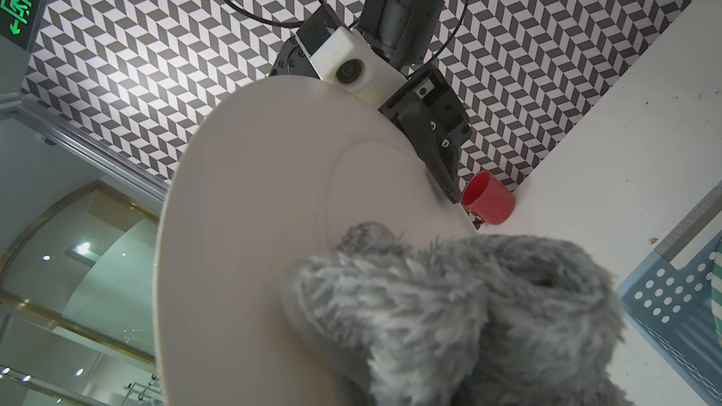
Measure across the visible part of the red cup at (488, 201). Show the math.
Actual size ≈ 10.9 cm
Edges: (468, 182), (507, 218)
Size in pixels = √((507 − 468)² + (218 − 182)²) = 53 px
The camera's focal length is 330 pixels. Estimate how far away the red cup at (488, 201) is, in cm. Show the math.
Depth = focal length × actual size ÷ size in pixels = 330 × 10.9 ÷ 53 = 67.9 cm
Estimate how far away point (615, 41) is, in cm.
65.4
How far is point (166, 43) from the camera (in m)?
0.617
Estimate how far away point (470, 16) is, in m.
0.632
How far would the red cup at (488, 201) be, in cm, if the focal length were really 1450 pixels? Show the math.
Depth = focal length × actual size ÷ size in pixels = 1450 × 10.9 ÷ 53 = 298.2 cm
